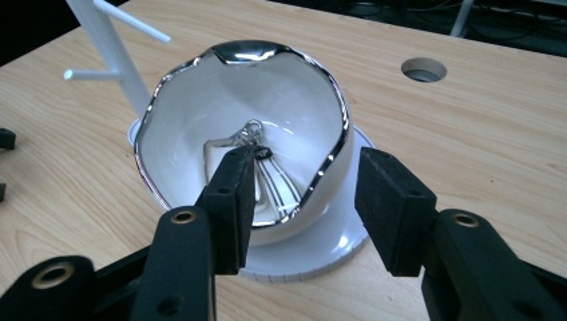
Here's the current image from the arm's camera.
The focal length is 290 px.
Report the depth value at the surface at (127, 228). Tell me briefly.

Roughly 0.241 meters from the viewpoint.

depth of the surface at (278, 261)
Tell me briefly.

About 0.198 meters.

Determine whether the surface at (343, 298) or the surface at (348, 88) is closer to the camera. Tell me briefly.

The surface at (343, 298) is closer.

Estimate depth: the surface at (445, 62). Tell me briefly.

It's roughly 0.340 meters from the lens.

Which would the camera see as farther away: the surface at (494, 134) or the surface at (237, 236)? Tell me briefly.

the surface at (494, 134)

